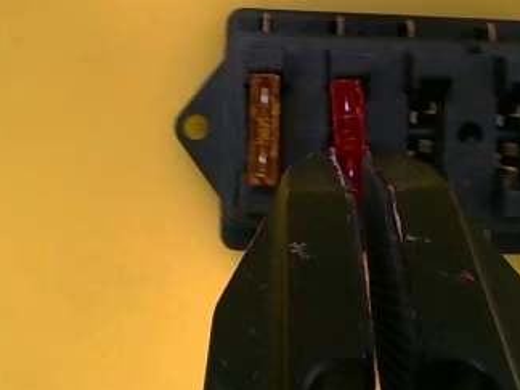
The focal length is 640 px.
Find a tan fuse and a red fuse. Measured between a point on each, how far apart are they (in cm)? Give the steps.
Tan fuse: pixel (262, 127), depth ~ 10.8 cm
Red fuse: pixel (347, 124), depth ~ 10.6 cm
Difference across the image ~ 1.4 cm
Depth difference = 10.8 - 10.6 = 0.2 cm
Straight-line distance = sqrt(difference across the image**2 + depth difference**2) = sqrt(1.4**2 + 0.2**2) = 1.4 cm
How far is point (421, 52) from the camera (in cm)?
11.2
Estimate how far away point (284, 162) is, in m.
0.11
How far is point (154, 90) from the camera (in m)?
0.13
